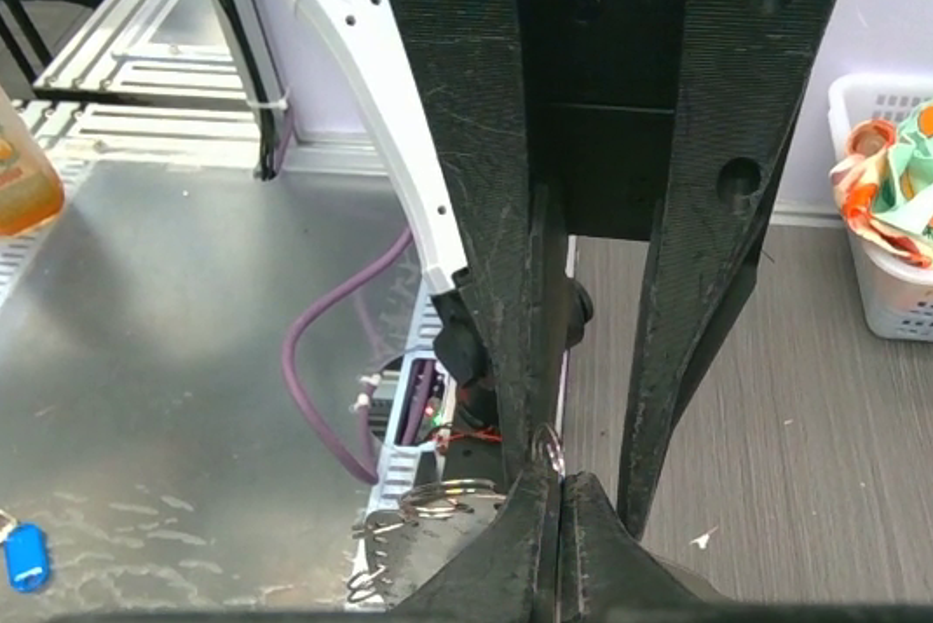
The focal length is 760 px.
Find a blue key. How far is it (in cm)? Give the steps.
Location: (28, 568)
Edge pixels: (20, 524), (32, 590)
Size in the image = sqrt((32 - 20)^2 + (590 - 524)^2) = 67 px
Physical size: about 4.5 cm
Distance = focal length * physical size / size in the image = 760 * 4.5 / 67 = 51.0 cm
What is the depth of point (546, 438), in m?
0.162
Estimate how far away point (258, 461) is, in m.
0.532
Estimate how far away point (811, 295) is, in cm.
64.4
